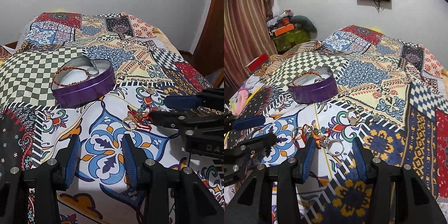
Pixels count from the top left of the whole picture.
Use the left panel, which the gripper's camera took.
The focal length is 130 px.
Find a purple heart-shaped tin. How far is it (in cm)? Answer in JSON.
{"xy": [83, 91], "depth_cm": 17.7}
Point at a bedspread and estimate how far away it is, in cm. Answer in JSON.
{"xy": [21, 79], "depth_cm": 22.2}
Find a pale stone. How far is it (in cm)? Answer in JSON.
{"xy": [148, 89], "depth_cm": 20.1}
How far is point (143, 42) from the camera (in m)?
0.581
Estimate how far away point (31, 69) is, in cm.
24.3
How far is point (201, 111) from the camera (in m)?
0.175
